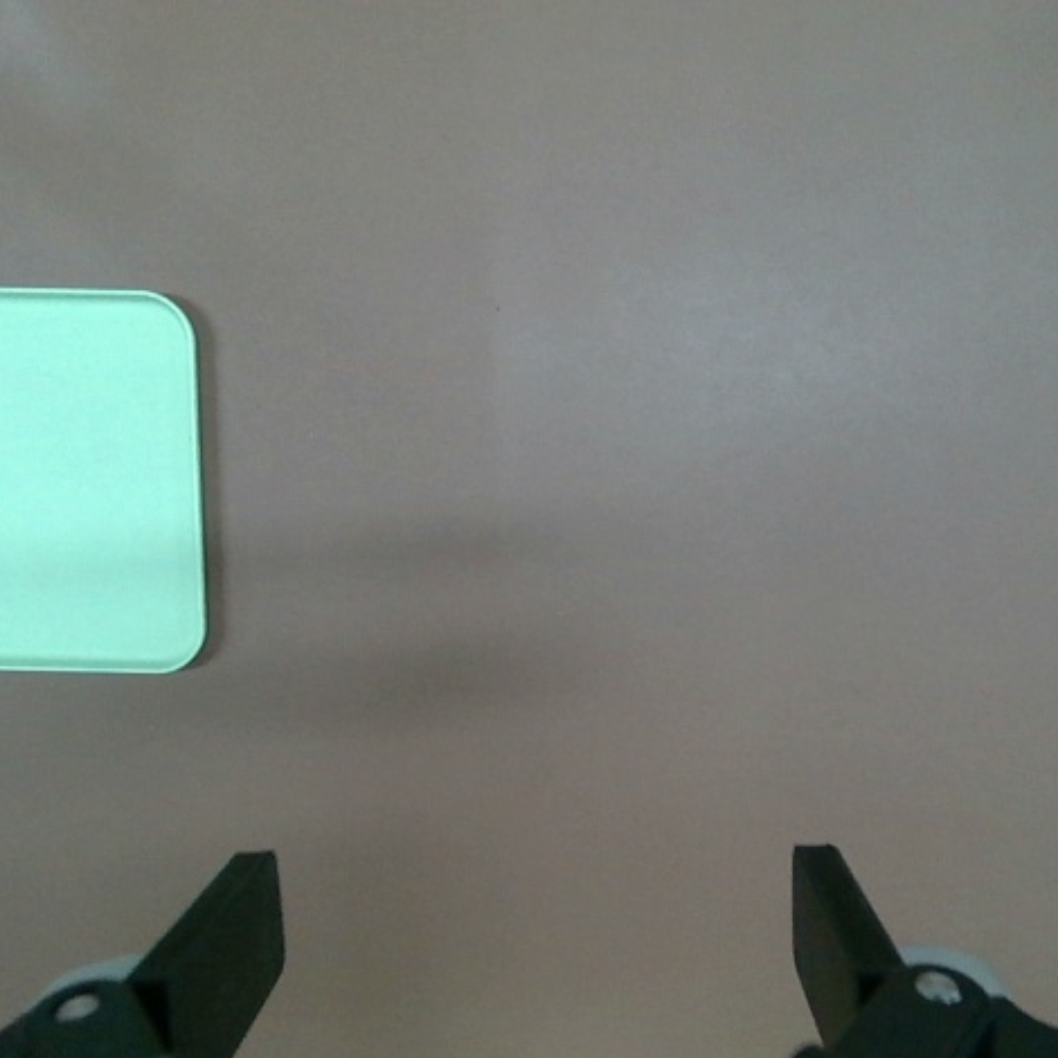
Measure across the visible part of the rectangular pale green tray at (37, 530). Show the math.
True size ≈ 26.7 cm
Opposite edges: (37, 291), (37, 669)
Apparent size = 669 − 291 = 378 px
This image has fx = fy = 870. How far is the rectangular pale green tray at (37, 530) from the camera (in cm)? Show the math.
Distance from the camera = focal length × true size ÷ apparent size = 870 × 26.7 ÷ 378 = 61.5 cm
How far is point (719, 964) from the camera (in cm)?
65.8
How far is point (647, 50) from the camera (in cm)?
56.9
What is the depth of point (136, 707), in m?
0.633
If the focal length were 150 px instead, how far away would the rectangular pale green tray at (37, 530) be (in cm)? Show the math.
Distance from the camera = focal length × true size ÷ apparent size = 150 × 26.7 ÷ 378 = 10.6 cm
